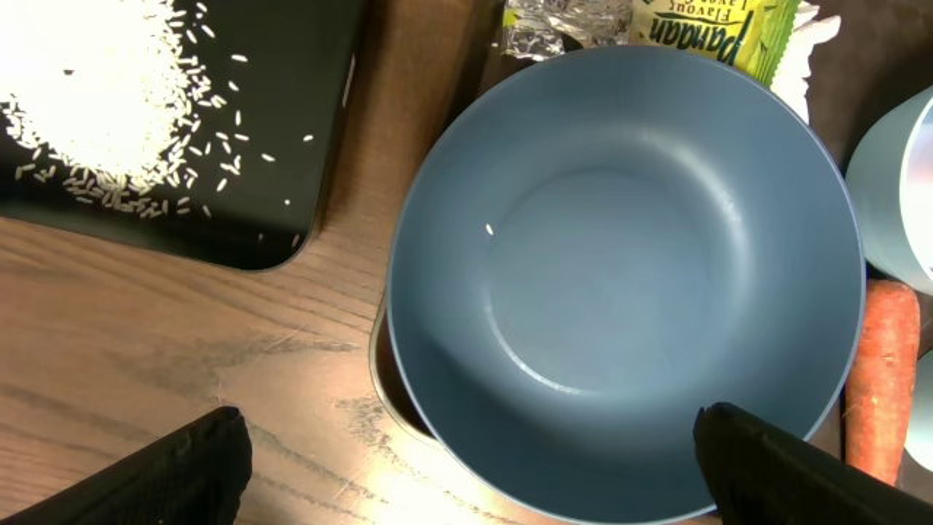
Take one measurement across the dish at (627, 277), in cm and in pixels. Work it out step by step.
True span ≈ 20.1 cm
Edge pixels: (388, 285), (865, 285)
Span in the image = 865 − 388 = 477 px
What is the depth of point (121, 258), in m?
0.24
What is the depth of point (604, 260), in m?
0.24
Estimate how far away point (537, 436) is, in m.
0.23
